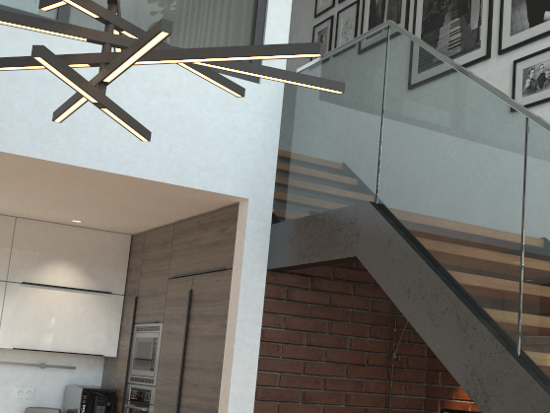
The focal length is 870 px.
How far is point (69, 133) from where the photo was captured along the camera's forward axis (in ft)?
15.4

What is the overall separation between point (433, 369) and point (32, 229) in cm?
312

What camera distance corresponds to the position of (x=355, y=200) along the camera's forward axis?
445 centimetres

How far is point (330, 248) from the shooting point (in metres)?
4.51

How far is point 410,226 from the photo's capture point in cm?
398

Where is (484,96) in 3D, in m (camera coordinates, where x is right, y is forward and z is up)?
(0.89, 3.65, 0.47)

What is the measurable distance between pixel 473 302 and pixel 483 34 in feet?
8.63

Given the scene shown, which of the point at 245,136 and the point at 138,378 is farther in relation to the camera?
the point at 138,378

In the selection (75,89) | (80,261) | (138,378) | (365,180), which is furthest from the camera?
(80,261)

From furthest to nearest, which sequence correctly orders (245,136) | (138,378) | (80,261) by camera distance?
(80,261) → (138,378) → (245,136)

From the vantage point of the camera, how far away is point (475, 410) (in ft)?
16.6

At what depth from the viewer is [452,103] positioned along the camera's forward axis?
3.85 metres

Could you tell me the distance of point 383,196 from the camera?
422cm

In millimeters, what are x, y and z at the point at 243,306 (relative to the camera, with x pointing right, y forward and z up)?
(-174, 5024, -568)

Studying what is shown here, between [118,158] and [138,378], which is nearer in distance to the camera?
[118,158]

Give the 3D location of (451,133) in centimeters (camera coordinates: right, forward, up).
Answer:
(78, 381, 32)

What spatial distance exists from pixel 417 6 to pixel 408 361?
2.60 metres

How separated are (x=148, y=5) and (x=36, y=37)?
0.68 m

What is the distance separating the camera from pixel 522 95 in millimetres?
5139

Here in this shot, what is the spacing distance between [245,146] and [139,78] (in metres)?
0.71

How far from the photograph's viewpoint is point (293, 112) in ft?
17.3

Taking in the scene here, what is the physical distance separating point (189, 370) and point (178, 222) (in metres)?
1.10
